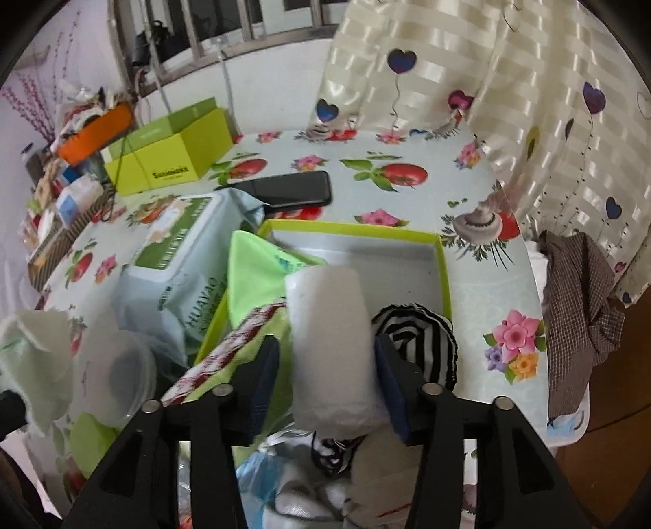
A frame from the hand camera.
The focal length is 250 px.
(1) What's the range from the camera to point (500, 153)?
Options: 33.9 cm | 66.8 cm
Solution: 33.9 cm
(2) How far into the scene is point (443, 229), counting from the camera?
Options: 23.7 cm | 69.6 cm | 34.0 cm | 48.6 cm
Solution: 23.7 cm
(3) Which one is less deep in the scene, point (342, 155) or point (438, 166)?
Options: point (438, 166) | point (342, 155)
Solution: point (438, 166)
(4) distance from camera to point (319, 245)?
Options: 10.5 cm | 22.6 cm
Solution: 22.6 cm
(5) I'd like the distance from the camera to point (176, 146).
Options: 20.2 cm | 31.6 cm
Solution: 31.6 cm
